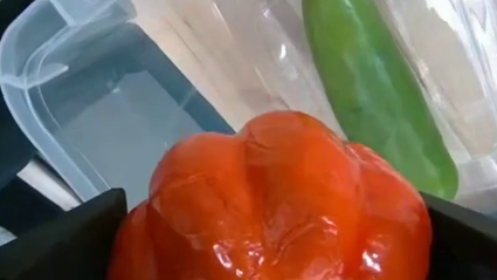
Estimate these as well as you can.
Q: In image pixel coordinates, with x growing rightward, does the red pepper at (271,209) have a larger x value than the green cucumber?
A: no
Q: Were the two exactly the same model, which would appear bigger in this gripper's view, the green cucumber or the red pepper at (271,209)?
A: the red pepper
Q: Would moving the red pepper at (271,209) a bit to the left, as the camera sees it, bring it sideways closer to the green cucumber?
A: no
